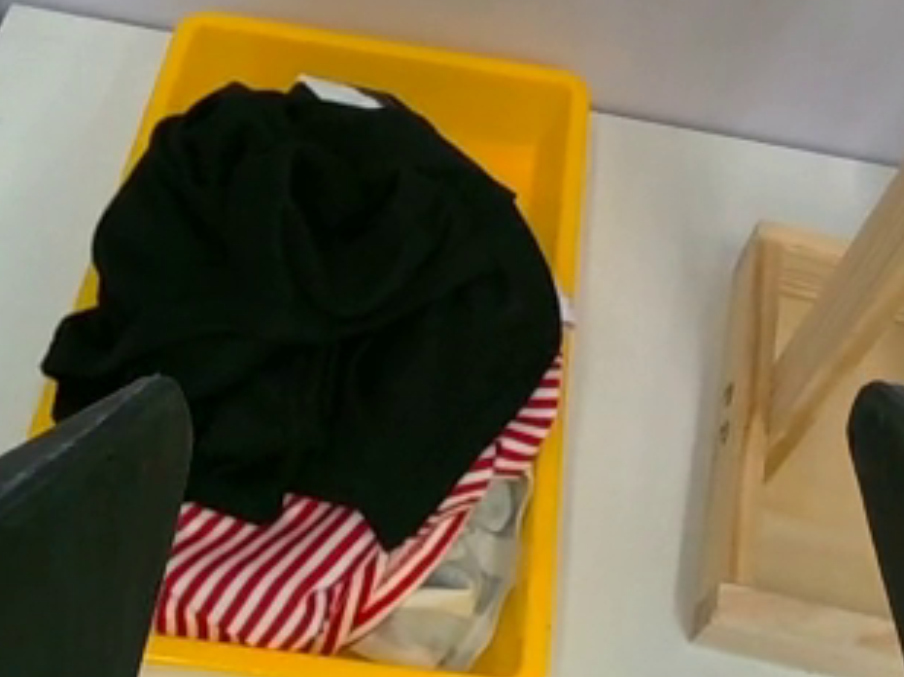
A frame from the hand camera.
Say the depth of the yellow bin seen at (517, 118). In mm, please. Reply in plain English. About 709 mm from the camera.
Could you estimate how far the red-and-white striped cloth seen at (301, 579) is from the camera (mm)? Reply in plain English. Somewhere near 466 mm.
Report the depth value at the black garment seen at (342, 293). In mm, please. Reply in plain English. It's roughly 451 mm from the lens.
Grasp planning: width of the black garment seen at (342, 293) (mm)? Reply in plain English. Looks like 193 mm.
